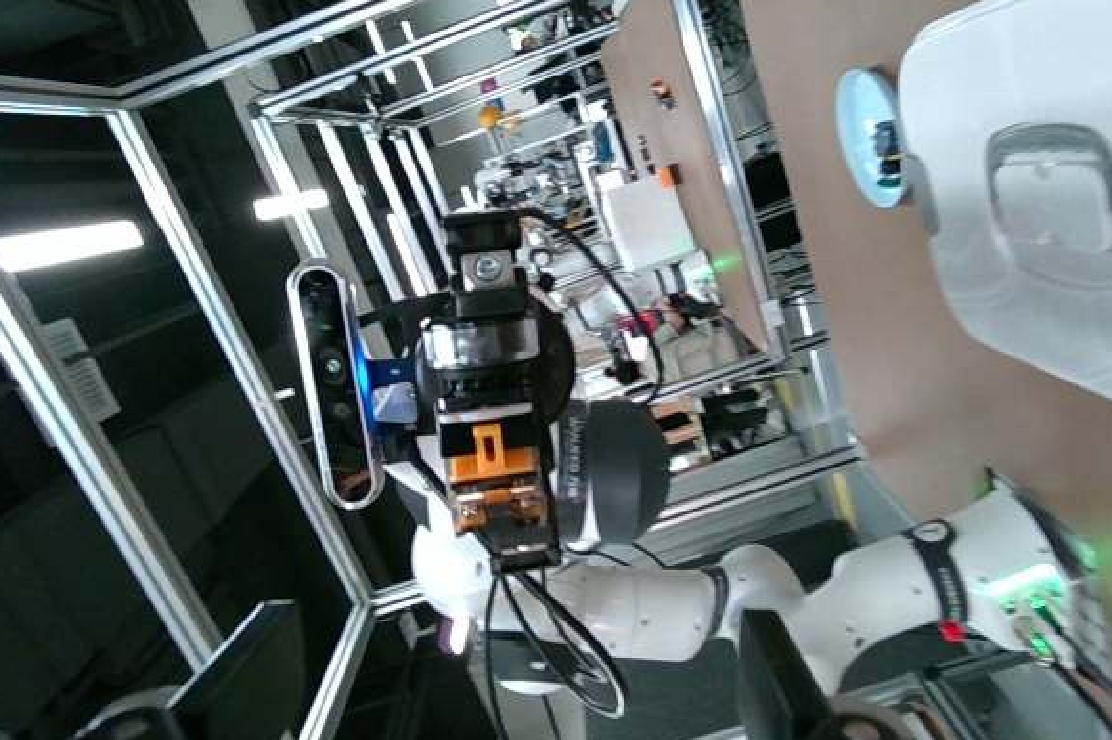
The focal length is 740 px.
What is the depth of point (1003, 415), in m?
0.883
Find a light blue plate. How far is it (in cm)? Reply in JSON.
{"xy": [866, 94], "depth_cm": 91.0}
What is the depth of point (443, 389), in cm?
22.6
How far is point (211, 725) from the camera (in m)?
0.114
